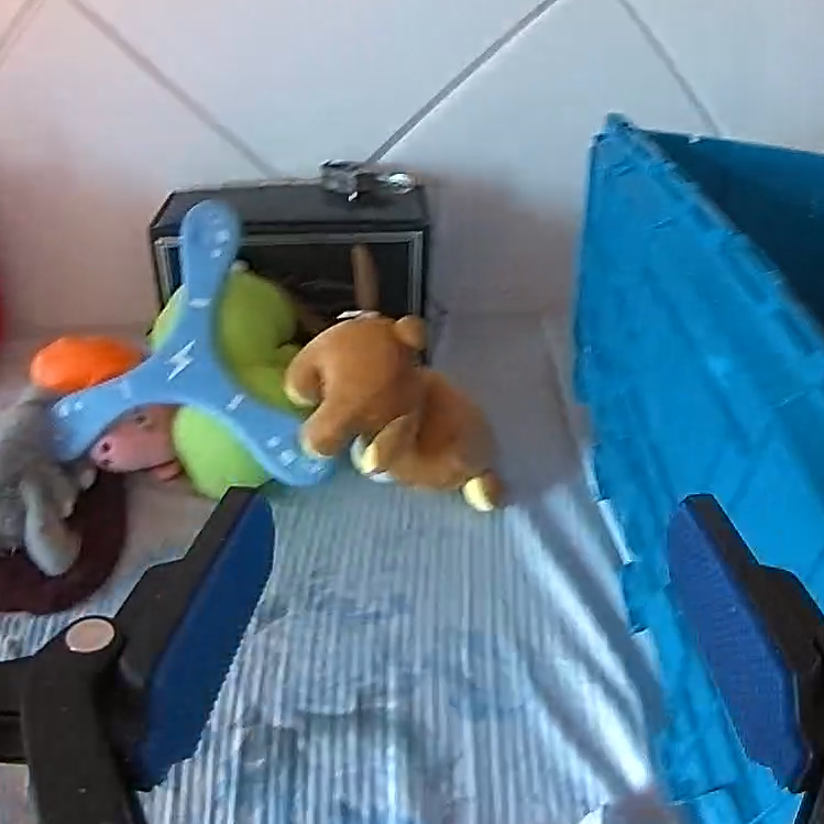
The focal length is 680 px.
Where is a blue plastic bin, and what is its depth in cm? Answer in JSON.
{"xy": [738, 286], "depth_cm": 28.5}
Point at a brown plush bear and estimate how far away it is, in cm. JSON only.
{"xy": [408, 425], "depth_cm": 48.6}
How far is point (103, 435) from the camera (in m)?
0.489
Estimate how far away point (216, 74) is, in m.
0.637
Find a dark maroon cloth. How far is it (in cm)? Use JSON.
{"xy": [4, 584], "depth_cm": 40.7}
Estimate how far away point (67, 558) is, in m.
0.432
